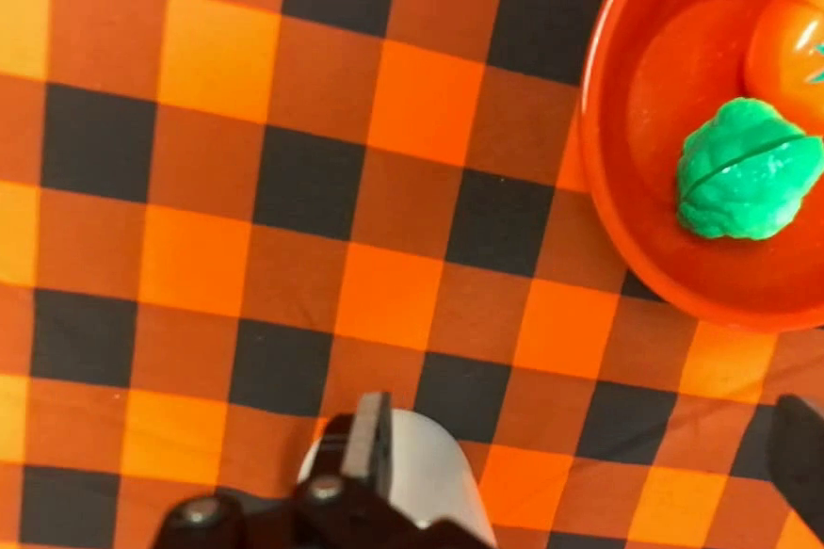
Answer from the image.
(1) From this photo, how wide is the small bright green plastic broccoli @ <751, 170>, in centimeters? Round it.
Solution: Probably around 5 cm.
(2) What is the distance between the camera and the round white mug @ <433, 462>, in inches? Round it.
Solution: I'd say 11 in.
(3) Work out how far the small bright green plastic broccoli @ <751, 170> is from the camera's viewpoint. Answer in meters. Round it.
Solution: I'd estimate 0.25 m.
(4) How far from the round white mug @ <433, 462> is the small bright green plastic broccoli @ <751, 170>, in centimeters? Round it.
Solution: It comes to 16 cm.
